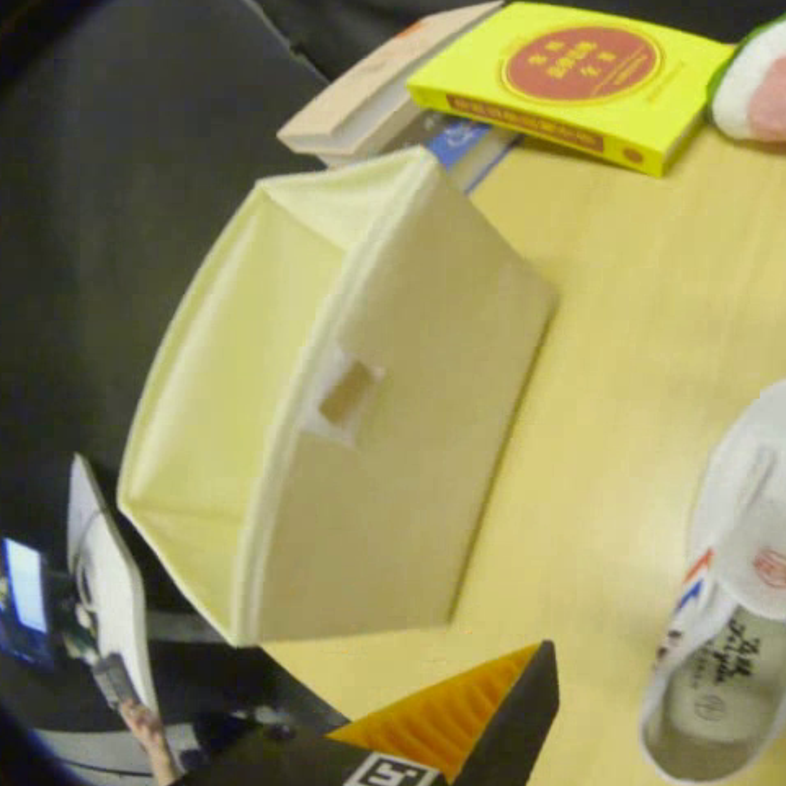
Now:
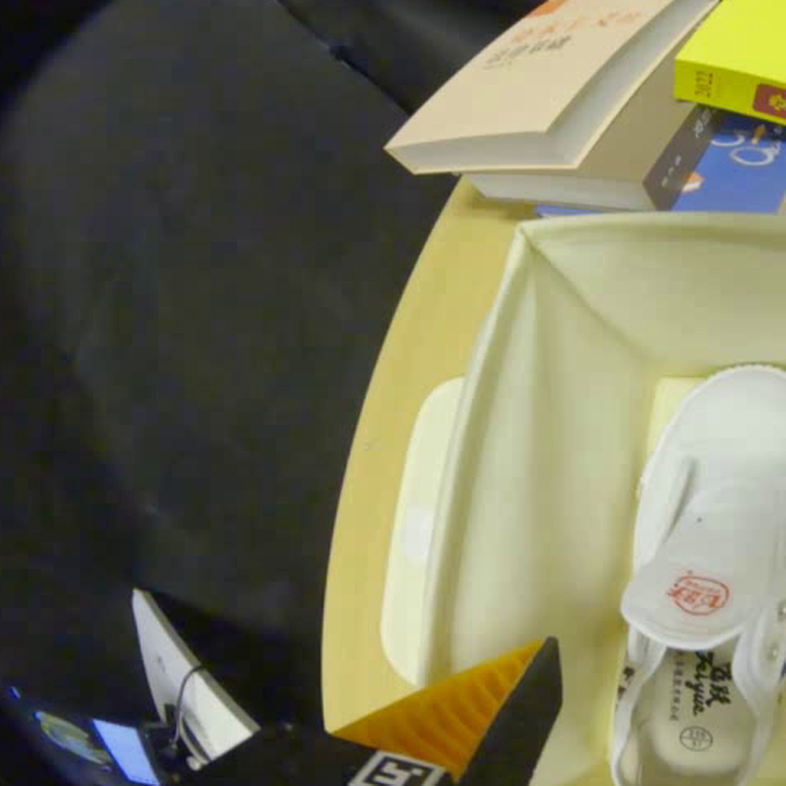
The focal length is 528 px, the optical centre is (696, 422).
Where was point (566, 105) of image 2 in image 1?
[348, 114]
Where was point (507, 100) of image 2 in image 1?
[334, 111]
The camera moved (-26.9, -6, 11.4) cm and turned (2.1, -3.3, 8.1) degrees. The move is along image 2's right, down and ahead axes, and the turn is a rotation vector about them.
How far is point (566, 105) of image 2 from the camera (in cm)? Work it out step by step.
Same point in image 1: (348, 114)
Lens distortion: too large to triangulate
Depth ≈ 23.2 cm
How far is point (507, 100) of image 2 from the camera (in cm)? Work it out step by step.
Same point in image 1: (334, 111)
Lens distortion: too large to triangulate
Depth ≈ 25.2 cm
